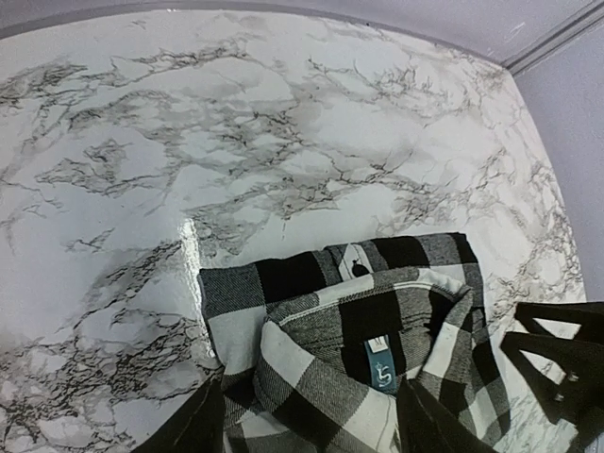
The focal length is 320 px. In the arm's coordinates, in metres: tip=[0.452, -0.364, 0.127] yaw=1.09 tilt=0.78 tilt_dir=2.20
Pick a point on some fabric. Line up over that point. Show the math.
Fabric: at (243, 294)
Where the gripper would land: (251, 362)
Error right in the picture ~ -0.003 m
Error up in the picture ~ 0.039 m
Picture right, in the arm's axes = (cos(yaw), sin(yaw)) = (cos(1.09), sin(1.09)) = (0.462, 0.887)
Picture up, in the arm's axes = (-sin(yaw), cos(yaw)) = (-0.887, 0.462)
Move = error right * picture right + error up * picture up = -0.003 * (0.462, 0.887) + 0.039 * (-0.887, 0.462) = (-0.036, 0.015) m
Target = tip + move = (0.452, -0.364) + (-0.036, 0.015) = (0.416, -0.349) m
Length of the move = sqrt((-0.036)**2 + 0.015**2) = 0.039 m
Lined up before moving (within 0.02 m)? 0.039 >= 0.02, so no
